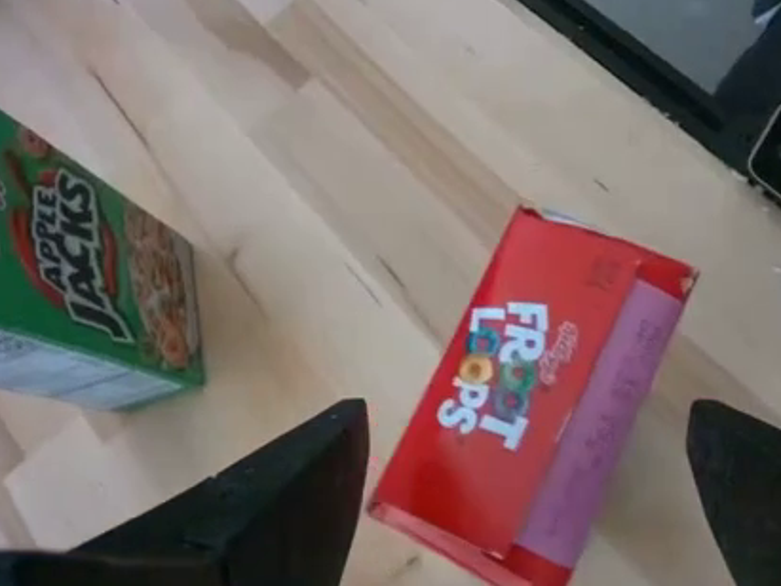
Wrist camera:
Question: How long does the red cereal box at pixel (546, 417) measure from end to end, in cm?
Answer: 6.7 centimetres.

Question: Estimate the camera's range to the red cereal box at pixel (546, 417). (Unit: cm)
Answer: 11.2 centimetres.

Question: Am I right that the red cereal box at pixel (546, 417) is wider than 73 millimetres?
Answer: Nope.

